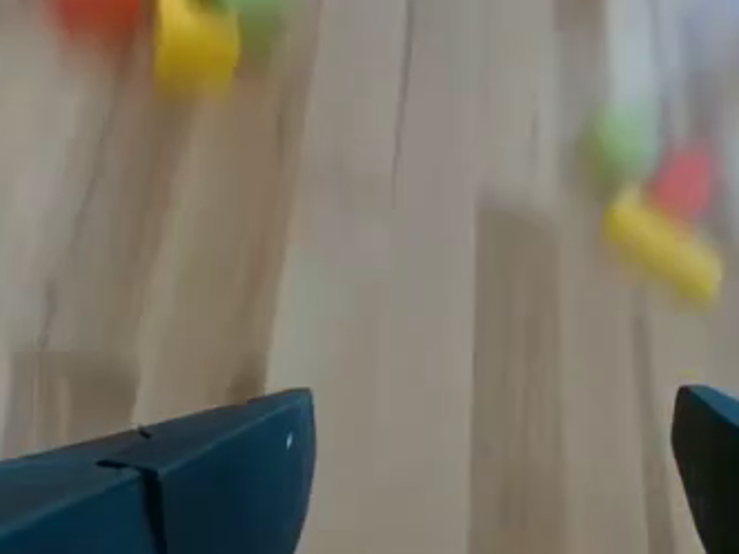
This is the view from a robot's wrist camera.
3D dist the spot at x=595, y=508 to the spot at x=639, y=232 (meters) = 0.142
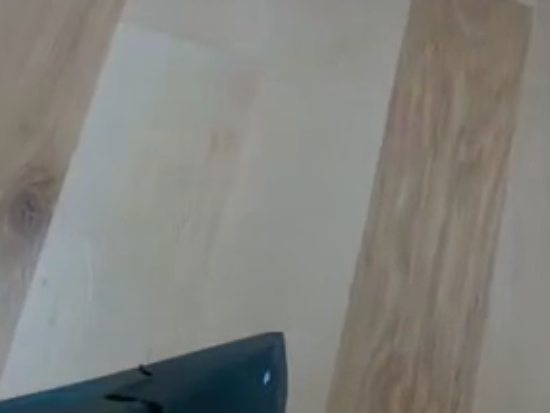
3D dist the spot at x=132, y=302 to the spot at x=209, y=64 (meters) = 0.076
